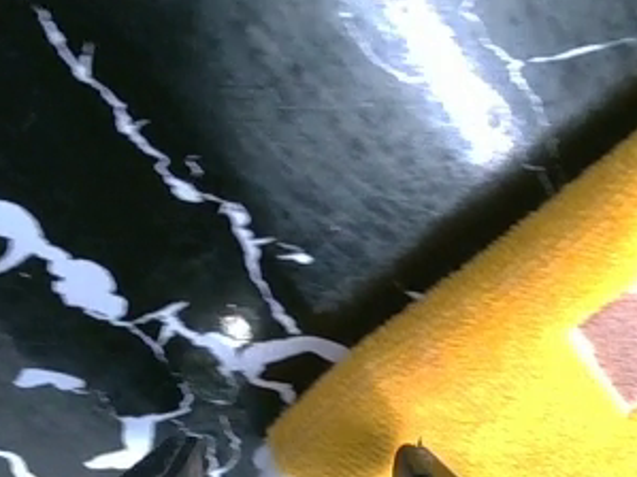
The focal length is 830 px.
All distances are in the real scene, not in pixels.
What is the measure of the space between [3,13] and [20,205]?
2.8 centimetres

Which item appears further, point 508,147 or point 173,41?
point 508,147

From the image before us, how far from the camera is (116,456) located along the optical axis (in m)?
0.152

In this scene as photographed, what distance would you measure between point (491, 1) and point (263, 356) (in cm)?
7.0

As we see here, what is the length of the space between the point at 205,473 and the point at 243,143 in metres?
0.060

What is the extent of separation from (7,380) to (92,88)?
0.053 metres

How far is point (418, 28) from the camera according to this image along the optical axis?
130 mm

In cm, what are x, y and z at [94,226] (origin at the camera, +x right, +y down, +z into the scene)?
(-3.5, -0.2, 13.1)

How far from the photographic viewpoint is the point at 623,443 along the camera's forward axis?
170mm

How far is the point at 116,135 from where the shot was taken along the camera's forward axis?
0.413 feet

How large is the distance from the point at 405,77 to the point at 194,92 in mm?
33

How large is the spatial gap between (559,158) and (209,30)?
63mm

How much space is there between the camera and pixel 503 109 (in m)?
0.139

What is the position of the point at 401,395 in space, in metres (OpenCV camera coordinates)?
(0.015, 0.028, 0.148)

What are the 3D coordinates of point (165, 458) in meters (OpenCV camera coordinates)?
(-0.023, 0.033, 0.123)

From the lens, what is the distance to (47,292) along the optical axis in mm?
134

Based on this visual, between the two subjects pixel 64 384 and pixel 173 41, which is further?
pixel 64 384

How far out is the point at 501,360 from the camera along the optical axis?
14.7 cm

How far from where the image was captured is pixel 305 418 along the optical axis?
0.492 feet

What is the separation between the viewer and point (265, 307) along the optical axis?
0.145m
